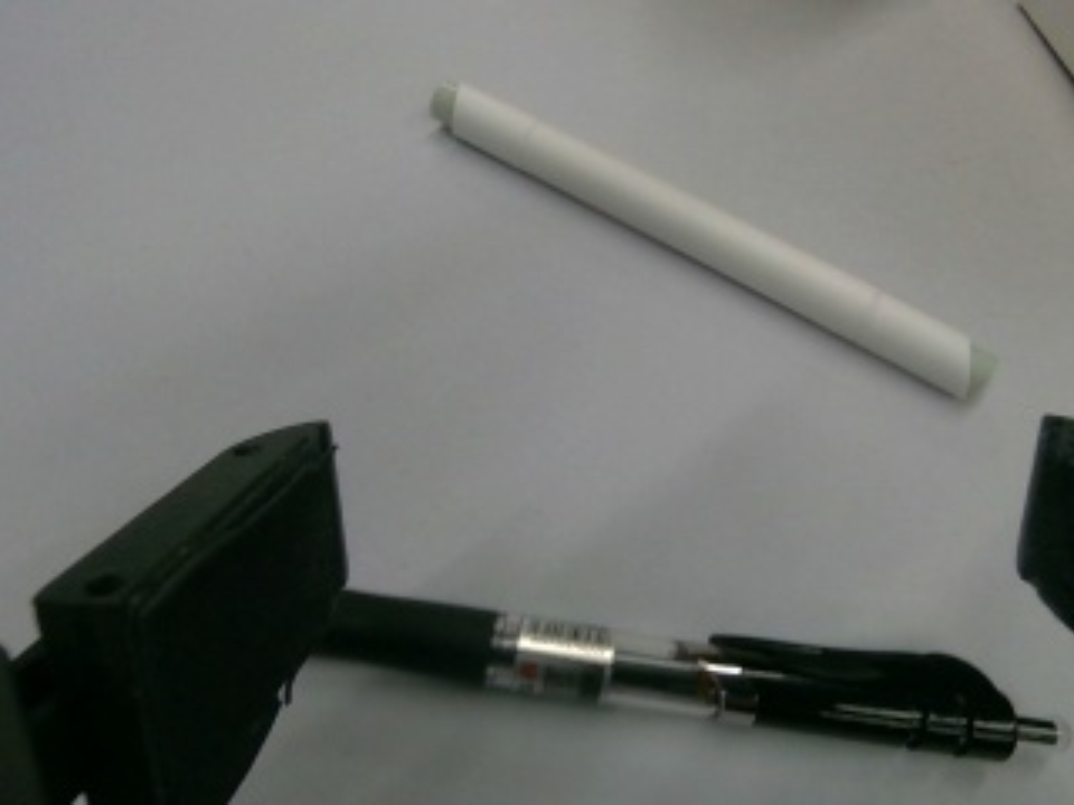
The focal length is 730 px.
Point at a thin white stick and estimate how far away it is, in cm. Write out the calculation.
Pixel: (810, 286)
Opposite edges: (436, 92), (983, 377)
Size in pixels = sqrt((983 - 436)**2 + (377 - 92)**2) = 617 px
Real size ~ 14.3 cm
Depth = focal length * real size / size in pixels = 730 * 14.3 / 617 = 16.9 cm
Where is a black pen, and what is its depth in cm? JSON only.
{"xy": [914, 699], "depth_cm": 11.6}
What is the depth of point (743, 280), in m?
0.17
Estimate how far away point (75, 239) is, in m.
0.16
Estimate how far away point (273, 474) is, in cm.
7.3
